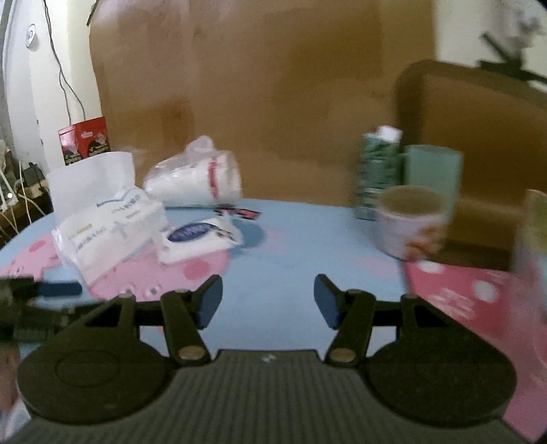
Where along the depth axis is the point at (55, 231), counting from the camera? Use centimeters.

22.3 centimeters.

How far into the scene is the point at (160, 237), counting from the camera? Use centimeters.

28.7 centimeters.

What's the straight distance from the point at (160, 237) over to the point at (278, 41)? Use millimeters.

329 millimeters.

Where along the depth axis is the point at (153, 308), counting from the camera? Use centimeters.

7.9 centimeters.

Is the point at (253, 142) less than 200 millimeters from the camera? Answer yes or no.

No.

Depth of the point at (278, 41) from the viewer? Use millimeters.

316 millimeters.

